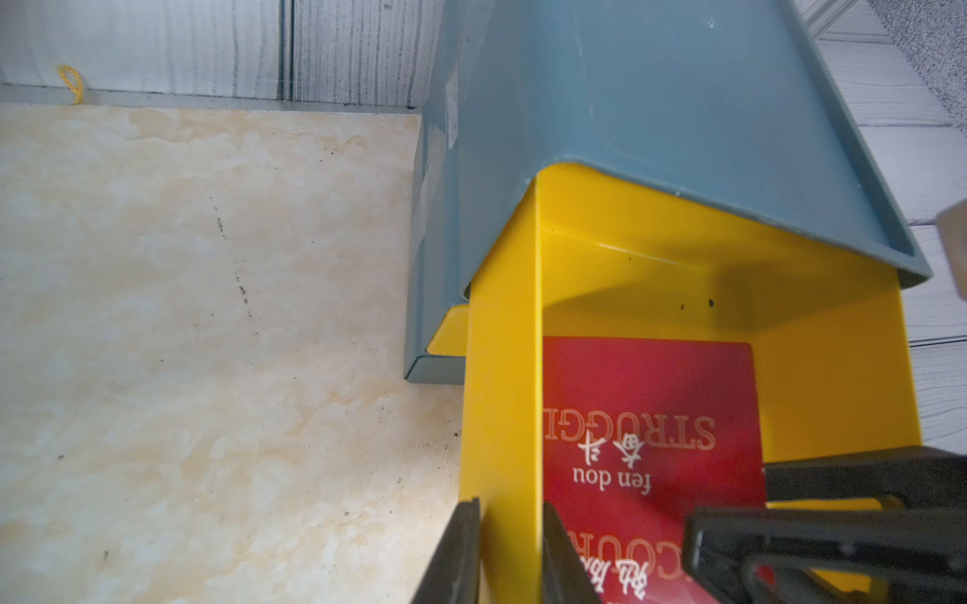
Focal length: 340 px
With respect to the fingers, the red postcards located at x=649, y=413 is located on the right.
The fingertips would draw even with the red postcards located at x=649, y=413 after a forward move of 4.1 centimetres.
